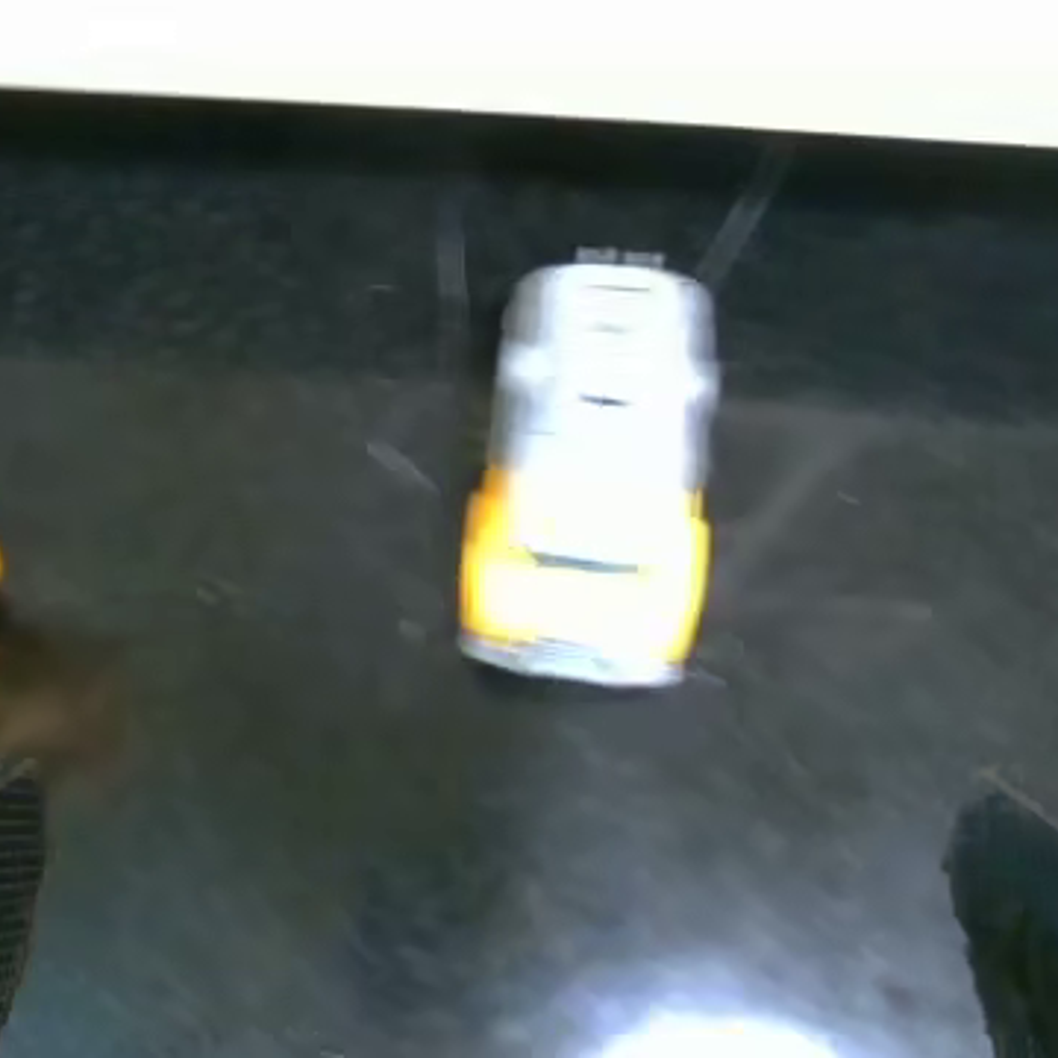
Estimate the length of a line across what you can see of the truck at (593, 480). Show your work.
Physical size ≈ 11.4 cm
Edges: (570, 681), (620, 258)
Size in the image = √((620 − 570)² + (681 − 258)²) = 426 px
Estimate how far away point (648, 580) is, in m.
0.242
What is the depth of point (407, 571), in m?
0.298
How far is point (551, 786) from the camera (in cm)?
27.4
